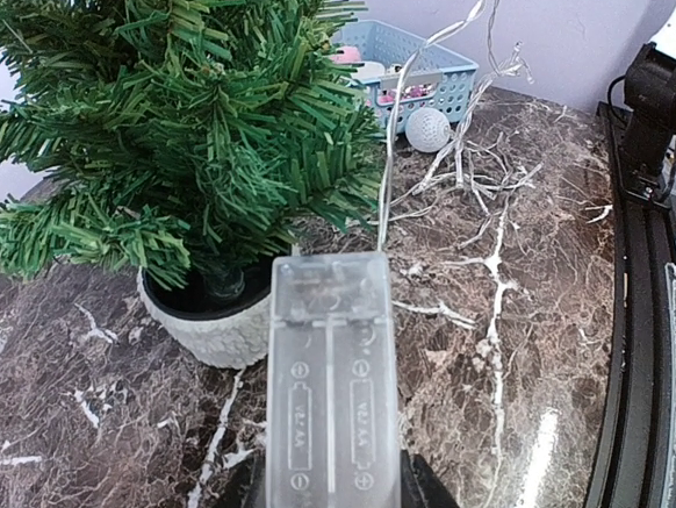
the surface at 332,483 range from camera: 81 mm.
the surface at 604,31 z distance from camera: 489 mm.
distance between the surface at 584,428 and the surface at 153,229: 263 mm.
